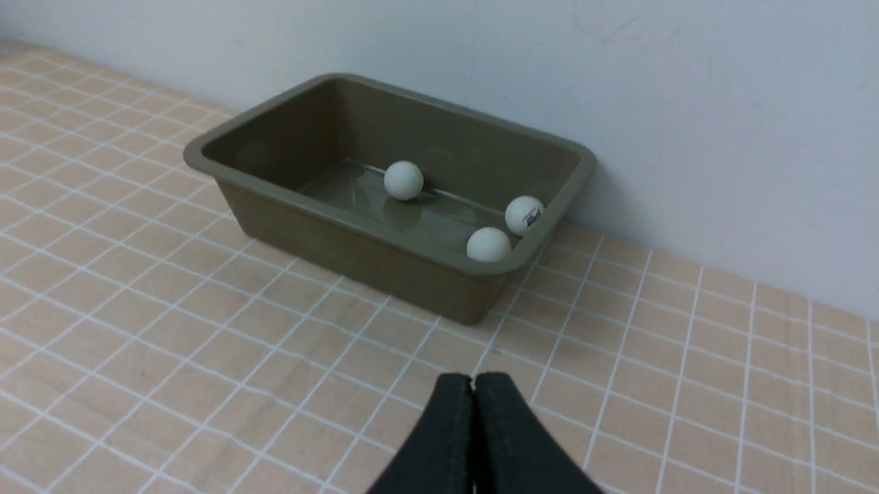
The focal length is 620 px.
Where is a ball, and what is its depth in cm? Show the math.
Pixel: (404, 179)
Opposite edges: (403, 160), (403, 200)
Apparent size = 200 - 160 = 40 px
Real size ~ 4.0 cm
Distance = focal length * real size / apparent size = 620 * 4.0 / 40 = 62.0 cm
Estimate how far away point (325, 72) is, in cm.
68.1
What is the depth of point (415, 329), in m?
0.504
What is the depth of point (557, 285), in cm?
56.2
